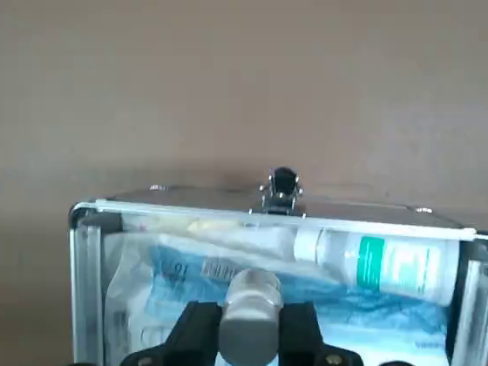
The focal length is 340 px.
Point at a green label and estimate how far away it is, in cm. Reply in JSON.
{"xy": [382, 262], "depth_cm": 20.3}
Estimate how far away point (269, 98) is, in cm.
29.8
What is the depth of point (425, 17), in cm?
27.6
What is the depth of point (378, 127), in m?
0.292
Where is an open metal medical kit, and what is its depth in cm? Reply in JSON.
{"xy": [84, 262], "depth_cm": 21.0}
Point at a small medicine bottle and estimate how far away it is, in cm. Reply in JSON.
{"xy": [249, 305], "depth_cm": 13.0}
